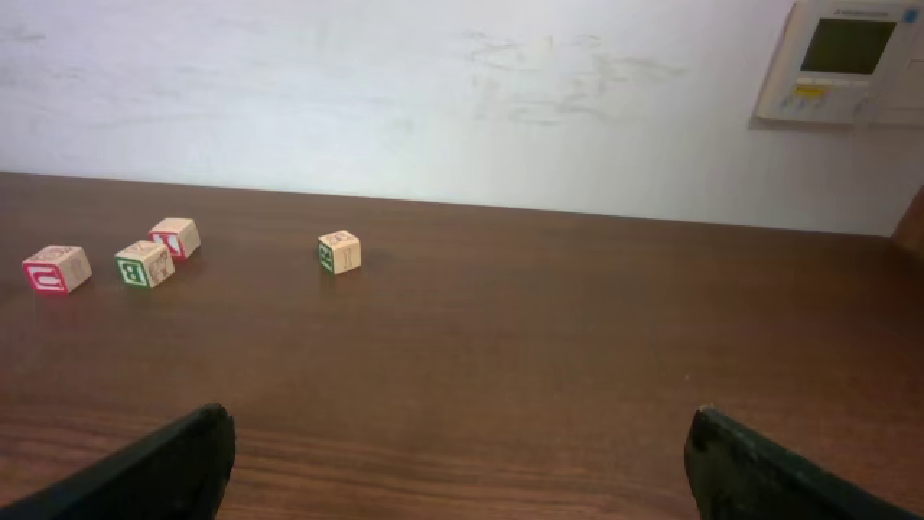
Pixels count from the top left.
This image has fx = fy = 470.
If the arm reached for the image centre instead of the green-printed block at (x=130, y=266), which way would it need to shift to reach the green-printed block at (x=130, y=266), left or right?
Answer: Left
The arm sets a ruler down so it separates the green-printed block at (x=130, y=266) from the pale wooden block at (x=338, y=244). Which side of the ruler is the green-printed block at (x=130, y=266) on in the image, right or left?
Answer: Left
